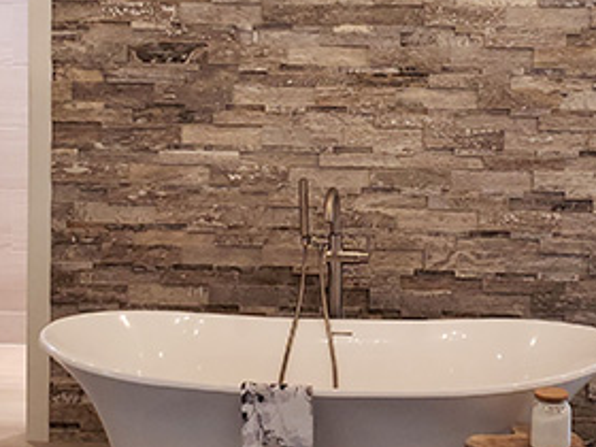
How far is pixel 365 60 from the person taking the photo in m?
4.98

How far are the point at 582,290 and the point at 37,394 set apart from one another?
184 cm

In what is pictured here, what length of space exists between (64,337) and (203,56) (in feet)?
3.70

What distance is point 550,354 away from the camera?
4498 mm

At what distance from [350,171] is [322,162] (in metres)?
0.09

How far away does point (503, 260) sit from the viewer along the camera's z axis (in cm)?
502

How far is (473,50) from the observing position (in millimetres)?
4945

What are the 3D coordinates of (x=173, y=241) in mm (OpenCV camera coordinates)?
(-412, 60, 5113)

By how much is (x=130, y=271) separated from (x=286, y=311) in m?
0.54

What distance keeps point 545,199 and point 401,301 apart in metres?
0.58

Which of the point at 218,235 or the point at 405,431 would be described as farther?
the point at 218,235

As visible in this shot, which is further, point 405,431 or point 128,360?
point 128,360

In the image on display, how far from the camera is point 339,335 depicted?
4.63 m

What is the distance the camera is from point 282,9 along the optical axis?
4.98 m

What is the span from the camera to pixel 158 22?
5.02m

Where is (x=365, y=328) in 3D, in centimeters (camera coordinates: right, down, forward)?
(20, 32, 464)

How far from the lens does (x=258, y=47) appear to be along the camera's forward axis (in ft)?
16.4

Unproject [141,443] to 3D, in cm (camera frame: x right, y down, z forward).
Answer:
(-40, 57, 399)

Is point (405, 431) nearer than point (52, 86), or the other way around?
point (405, 431)

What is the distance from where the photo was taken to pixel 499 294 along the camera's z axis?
503 cm

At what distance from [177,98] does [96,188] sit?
403 mm
